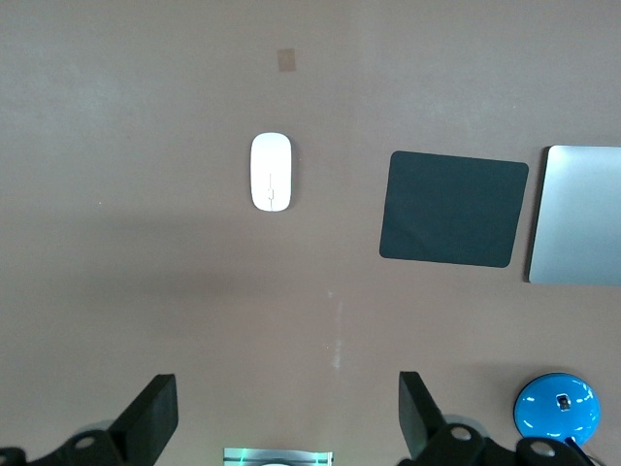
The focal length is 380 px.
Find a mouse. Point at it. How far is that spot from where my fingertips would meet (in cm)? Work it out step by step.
Where the fingertips would meet: at (289, 379), depth: about 16.4 cm
Mouse: at (270, 150), depth: about 53.7 cm
Ahead = object depth - fingertip depth = 53.7 - 16.4 = 37.3 cm
Right of the fingertips: about -5.1 cm
Down from the fingertips: about -18.5 cm
Total distance = sqrt(ahead^2 + right^2 + down^2) = sqrt(37.3^2 + (-5.1)^2 + (-18.5)^2) = 41.9 cm
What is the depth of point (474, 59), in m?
0.520
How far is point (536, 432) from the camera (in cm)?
64.0
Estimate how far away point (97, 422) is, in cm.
65.8
